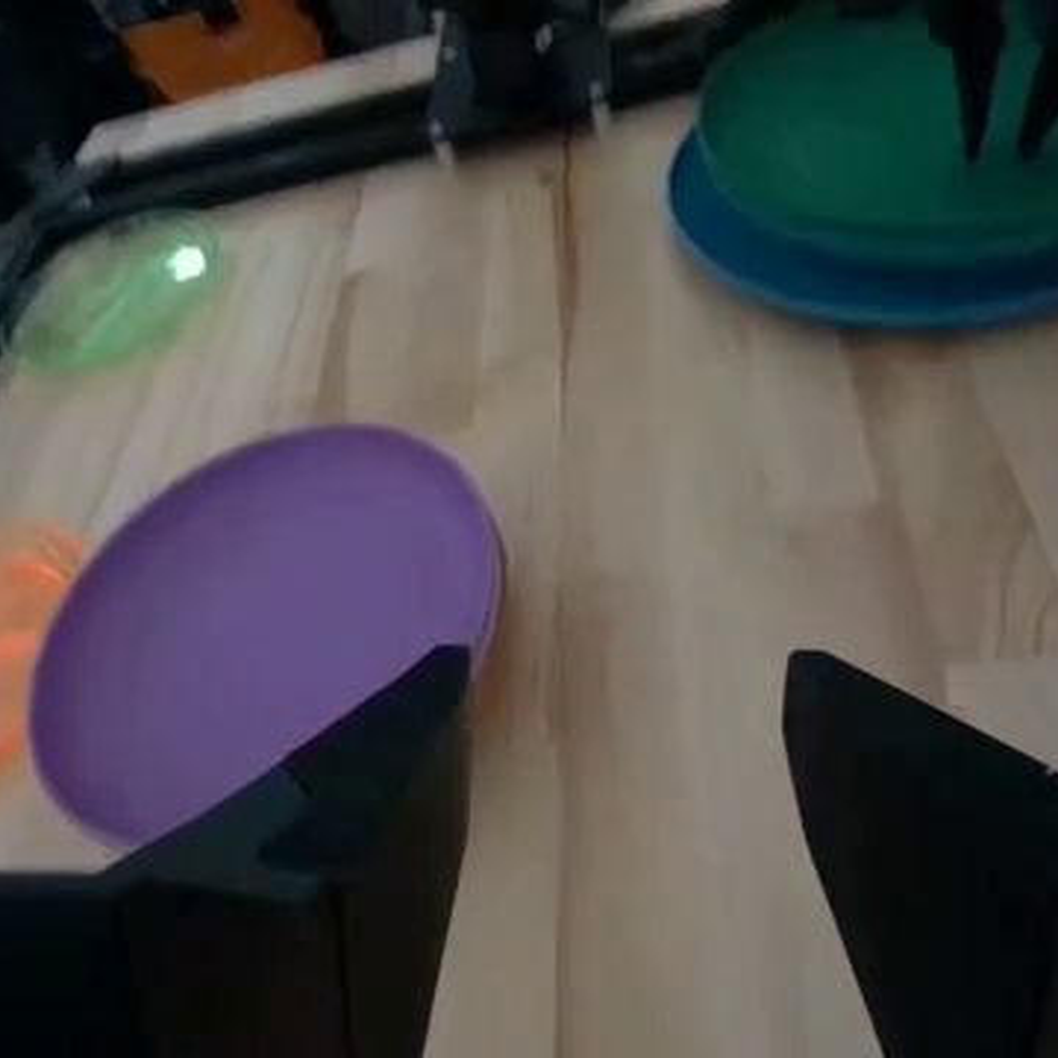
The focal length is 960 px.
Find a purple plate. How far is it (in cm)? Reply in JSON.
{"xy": [301, 568], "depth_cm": 41.4}
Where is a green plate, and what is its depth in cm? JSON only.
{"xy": [830, 98], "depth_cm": 50.2}
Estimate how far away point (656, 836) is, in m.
0.322
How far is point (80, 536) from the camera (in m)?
0.500
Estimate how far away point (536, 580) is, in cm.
40.4
